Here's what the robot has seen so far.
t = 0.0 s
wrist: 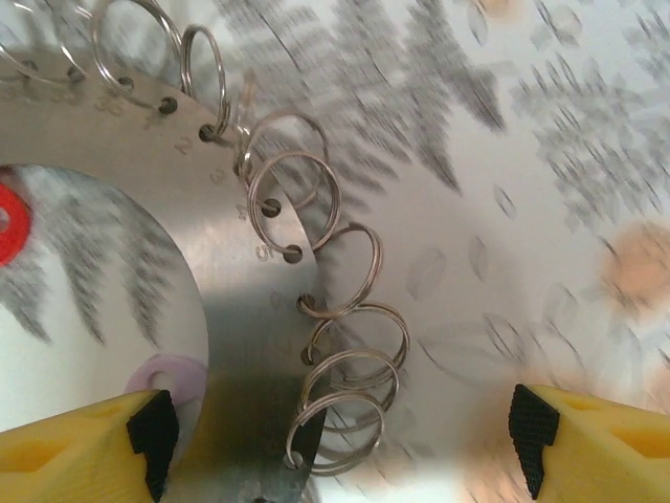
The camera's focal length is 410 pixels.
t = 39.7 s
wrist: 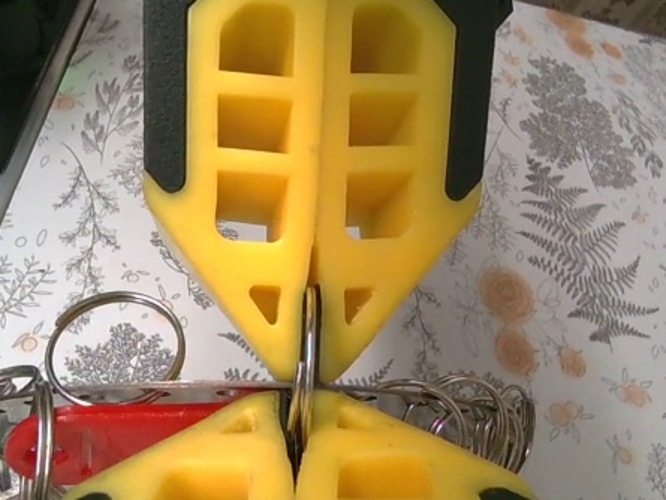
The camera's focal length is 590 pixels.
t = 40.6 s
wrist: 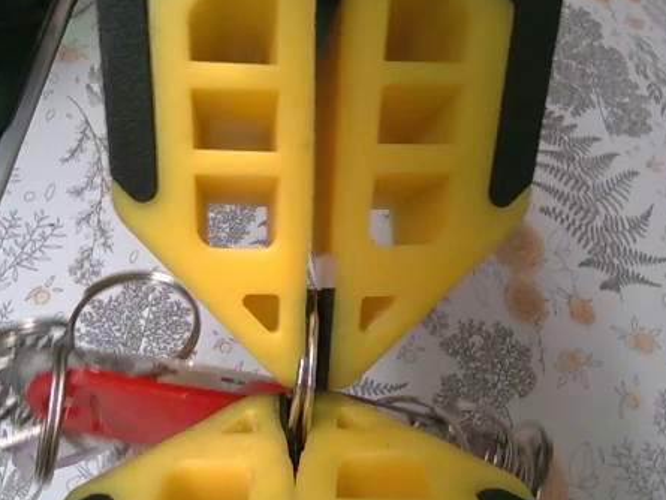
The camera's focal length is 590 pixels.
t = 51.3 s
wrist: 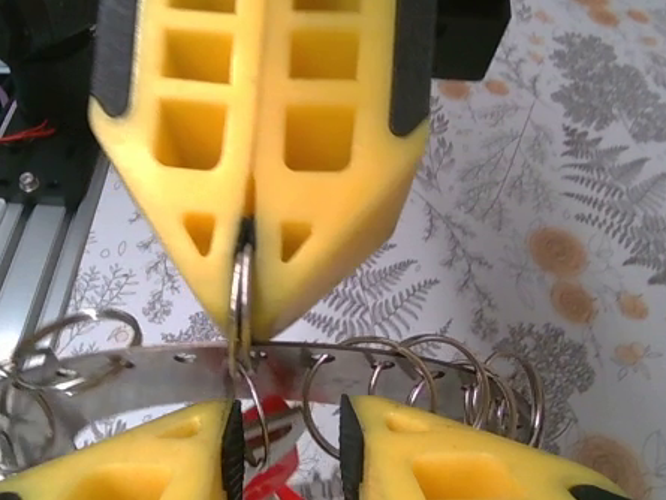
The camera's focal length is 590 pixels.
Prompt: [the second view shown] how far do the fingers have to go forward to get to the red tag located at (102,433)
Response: The red tag located at (102,433) lies ahead of the gripper tips, along the gripper axis, by 14 millimetres.

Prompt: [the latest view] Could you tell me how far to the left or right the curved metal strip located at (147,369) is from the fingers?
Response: Centering the tool tip on the curved metal strip located at (147,369) calls for a sideways translation of 29 millimetres left.

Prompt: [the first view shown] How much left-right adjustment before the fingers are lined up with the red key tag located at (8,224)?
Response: The off-center distance of the red key tag located at (8,224) from the gripper centerline is 77 millimetres left.

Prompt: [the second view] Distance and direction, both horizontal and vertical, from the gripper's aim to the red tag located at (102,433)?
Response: Centering the claw on the red tag located at (102,433) means moving it 36 millimetres left and 16 millimetres down.

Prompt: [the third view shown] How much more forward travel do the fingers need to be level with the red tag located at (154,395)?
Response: The fingertips would draw level with the red tag located at (154,395) after a forward move of 10 millimetres.

